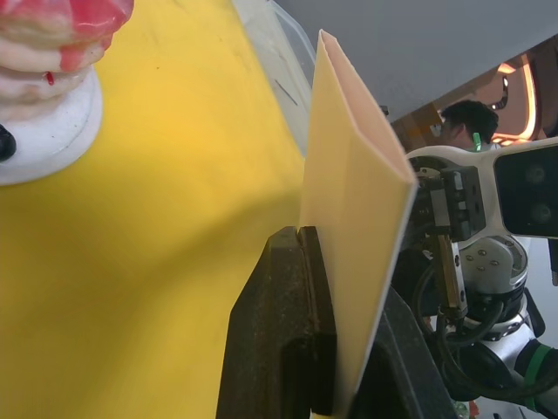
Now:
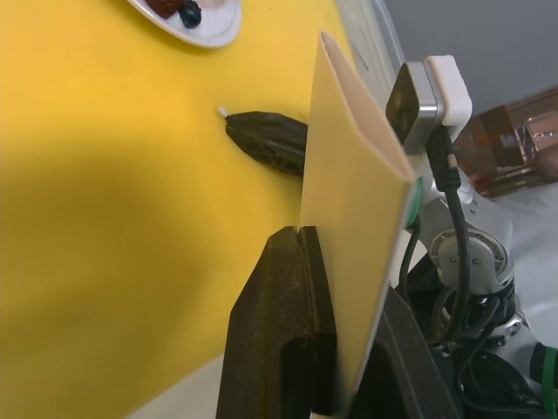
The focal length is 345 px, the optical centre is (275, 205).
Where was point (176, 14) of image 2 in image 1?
out of view
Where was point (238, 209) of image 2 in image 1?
[121, 392]
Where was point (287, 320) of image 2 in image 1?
on the gripper
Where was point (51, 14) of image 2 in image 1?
out of view
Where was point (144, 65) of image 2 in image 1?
out of view
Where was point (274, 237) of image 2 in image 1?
on the gripper
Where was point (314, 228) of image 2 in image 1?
on the gripper
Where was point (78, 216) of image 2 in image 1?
out of view
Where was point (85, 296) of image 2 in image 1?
out of view
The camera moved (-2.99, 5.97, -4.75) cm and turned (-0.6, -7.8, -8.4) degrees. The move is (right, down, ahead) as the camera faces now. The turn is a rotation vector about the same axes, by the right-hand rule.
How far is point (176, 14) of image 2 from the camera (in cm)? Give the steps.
In image 1: out of view, so can't triangulate
Depth ≈ 16.5 cm
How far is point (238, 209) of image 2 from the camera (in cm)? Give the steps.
In image 1: (121, 392)
Lens distortion: small
Without the rotation = (121, 392) rotated by (0.6, 7.8, 8.4) degrees = (152, 358)
Parallax in y = 358 - 209 = 149 px
Pixels from centre = 358 - 205 = 153 px
Depth = (focal length * move down - pixels from centre * move ahead) / parallax = (345 * 5.97 - 153 * (-4.75)) / 149 = (2059.65 - (-726.75)) / 149 = 2786.4 / 149 = 18.7 cm
